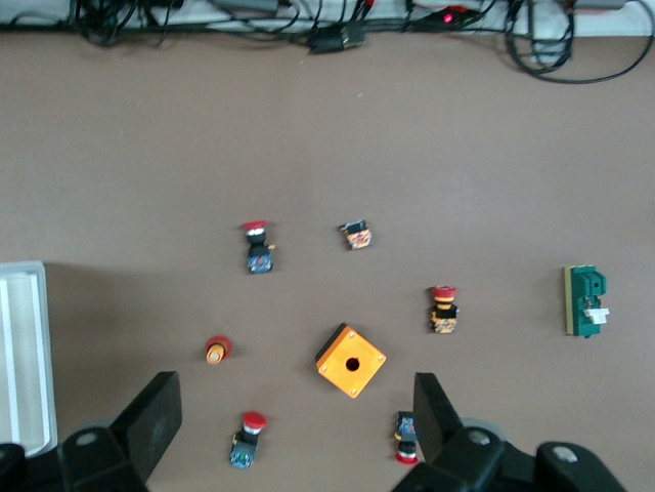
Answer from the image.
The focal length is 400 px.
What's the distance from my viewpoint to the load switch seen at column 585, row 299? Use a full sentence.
The distance between the camera and the load switch seen at column 585, row 299 comes out to 0.668 m.

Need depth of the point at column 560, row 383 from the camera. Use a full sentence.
As far as I can tell, the point at column 560, row 383 is 0.707 m from the camera.

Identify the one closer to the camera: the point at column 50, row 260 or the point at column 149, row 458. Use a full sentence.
Of the point at column 50, row 260 and the point at column 149, row 458, the one in front from the camera's view is the point at column 149, row 458.

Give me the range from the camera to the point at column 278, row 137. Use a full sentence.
The depth of the point at column 278, row 137 is 0.627 m.

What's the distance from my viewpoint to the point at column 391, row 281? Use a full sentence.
The distance between the camera and the point at column 391, row 281 comes out to 0.658 m.

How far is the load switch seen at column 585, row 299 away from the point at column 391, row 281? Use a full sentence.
The point at column 391, row 281 lies at a distance from the load switch seen at column 585, row 299 of about 0.335 m.

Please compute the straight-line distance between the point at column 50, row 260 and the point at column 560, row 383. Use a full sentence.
In the real scene, the point at column 50, row 260 and the point at column 560, row 383 are separated by 0.868 m, point to point.

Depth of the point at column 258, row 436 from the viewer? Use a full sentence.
Relative to the camera, the point at column 258, row 436 sits at a depth of 0.633 m.

